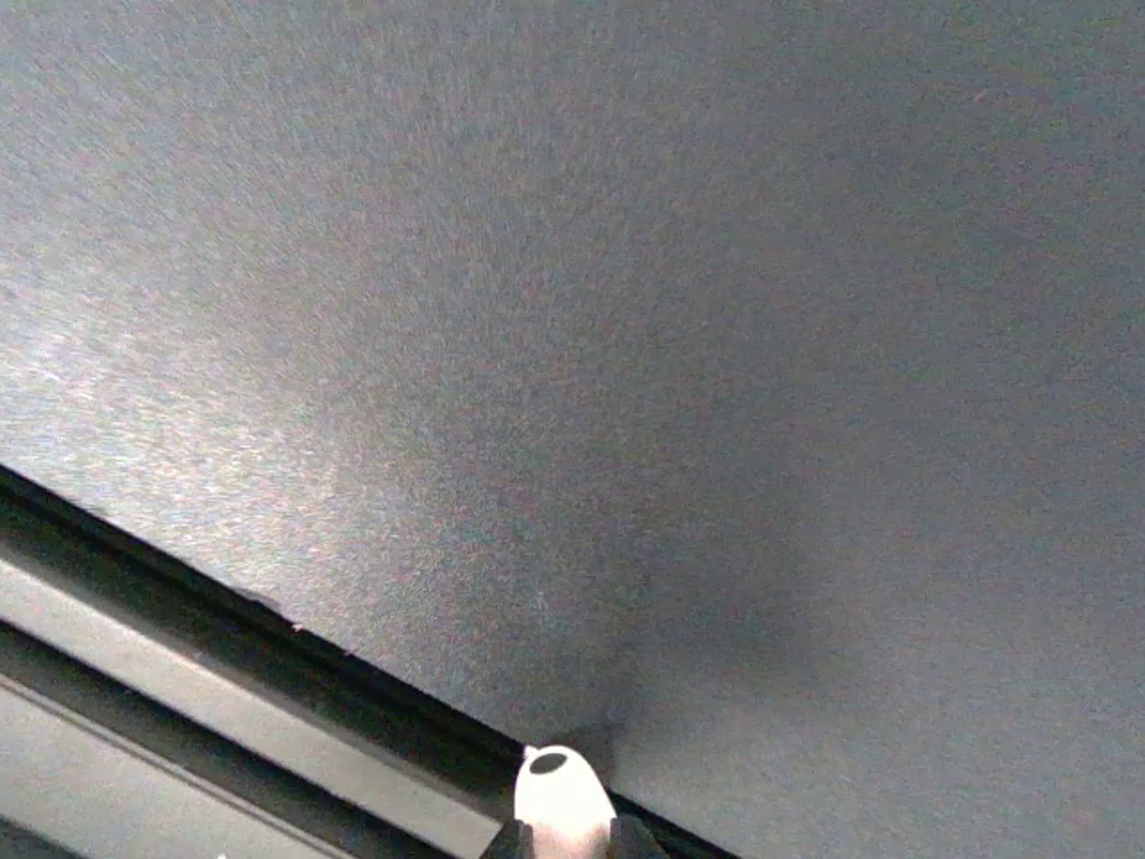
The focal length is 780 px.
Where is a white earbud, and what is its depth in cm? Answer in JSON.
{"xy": [562, 804], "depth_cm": 10.9}
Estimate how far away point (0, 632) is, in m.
0.117
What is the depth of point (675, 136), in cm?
10.8
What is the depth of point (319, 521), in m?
0.114
